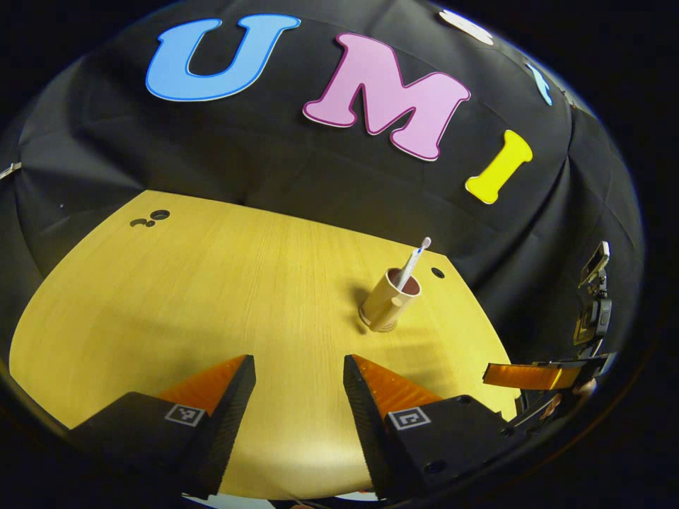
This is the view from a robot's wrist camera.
Looking at the point at (310, 398) and the point at (359, 338), what sits nearer the lens is the point at (310, 398).
The point at (354, 404) and the point at (390, 302) differ in depth, and the closer of them is the point at (354, 404).
The range from the camera to the point at (460, 377) is 36.5 centimeters.
